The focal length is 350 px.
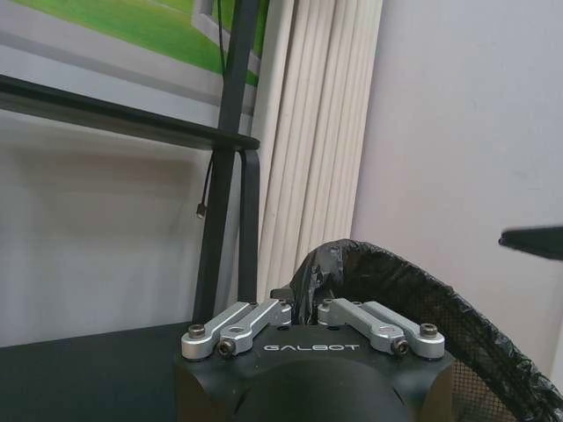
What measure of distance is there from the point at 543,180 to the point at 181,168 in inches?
34.22

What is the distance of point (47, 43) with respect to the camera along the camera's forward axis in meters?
0.720

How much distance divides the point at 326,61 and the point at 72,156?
708mm

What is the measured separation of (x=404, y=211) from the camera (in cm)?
102.6

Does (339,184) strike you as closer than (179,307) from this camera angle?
No

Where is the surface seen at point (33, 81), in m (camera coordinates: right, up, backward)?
(-0.512, 0.280, -0.711)

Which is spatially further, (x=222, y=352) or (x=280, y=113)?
(x=280, y=113)

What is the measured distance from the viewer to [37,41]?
0.710m

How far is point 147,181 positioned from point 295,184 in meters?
0.390

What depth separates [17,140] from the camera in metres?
0.715

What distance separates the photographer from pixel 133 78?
0.827 m

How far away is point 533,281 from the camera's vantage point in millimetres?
770

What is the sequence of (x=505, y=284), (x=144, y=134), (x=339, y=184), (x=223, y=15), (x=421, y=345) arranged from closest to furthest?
(x=421, y=345), (x=144, y=134), (x=505, y=284), (x=223, y=15), (x=339, y=184)

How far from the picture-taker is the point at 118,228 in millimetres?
859

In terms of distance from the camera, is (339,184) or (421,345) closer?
(421,345)

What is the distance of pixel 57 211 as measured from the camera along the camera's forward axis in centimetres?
77.7

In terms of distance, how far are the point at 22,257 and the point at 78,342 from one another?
226 mm

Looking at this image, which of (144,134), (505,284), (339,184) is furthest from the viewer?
(339,184)

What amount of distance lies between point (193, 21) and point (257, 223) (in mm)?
557

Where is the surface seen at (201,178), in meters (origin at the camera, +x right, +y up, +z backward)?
(-0.226, 0.108, -0.968)

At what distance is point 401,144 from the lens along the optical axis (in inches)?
41.02

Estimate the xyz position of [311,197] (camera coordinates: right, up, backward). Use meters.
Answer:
(0.086, 0.057, -1.021)

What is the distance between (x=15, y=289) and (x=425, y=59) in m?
1.196
